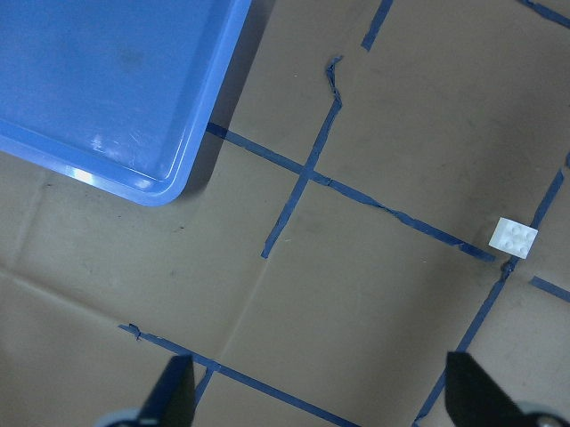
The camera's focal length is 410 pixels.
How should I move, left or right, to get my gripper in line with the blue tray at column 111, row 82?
left
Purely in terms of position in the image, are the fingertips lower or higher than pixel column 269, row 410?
higher
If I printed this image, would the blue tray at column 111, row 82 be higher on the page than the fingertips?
yes
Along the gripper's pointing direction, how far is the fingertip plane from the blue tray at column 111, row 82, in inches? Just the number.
10.7
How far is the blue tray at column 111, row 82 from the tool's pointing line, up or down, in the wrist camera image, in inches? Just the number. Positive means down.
-6.6
